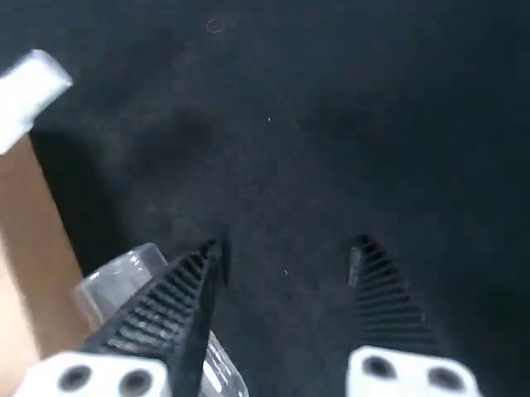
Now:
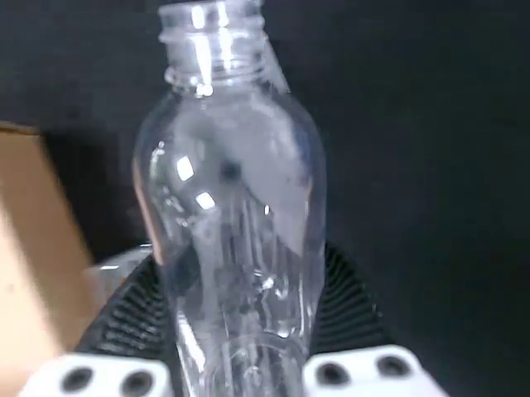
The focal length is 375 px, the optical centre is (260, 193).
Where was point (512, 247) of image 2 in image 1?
out of view
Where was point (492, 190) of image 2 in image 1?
out of view
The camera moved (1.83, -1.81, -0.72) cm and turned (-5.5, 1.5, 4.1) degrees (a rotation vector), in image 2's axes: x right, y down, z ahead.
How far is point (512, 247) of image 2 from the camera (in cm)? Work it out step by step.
Same point in image 1: out of view, so can't triangulate
Estimated depth ≈ 18.3 cm
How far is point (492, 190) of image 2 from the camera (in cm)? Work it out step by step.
Same point in image 1: out of view, so can't triangulate
Estimated depth ≈ 18.2 cm
